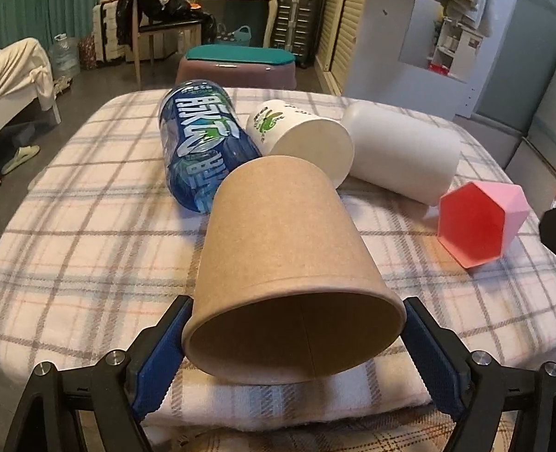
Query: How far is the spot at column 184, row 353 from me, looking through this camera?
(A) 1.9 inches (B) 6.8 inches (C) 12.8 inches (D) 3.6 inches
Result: D
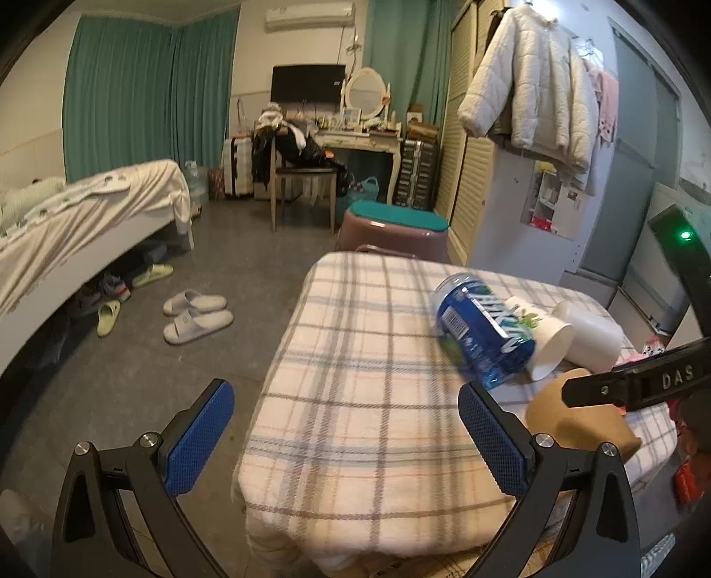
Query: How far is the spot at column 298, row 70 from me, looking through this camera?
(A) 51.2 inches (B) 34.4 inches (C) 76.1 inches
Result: C
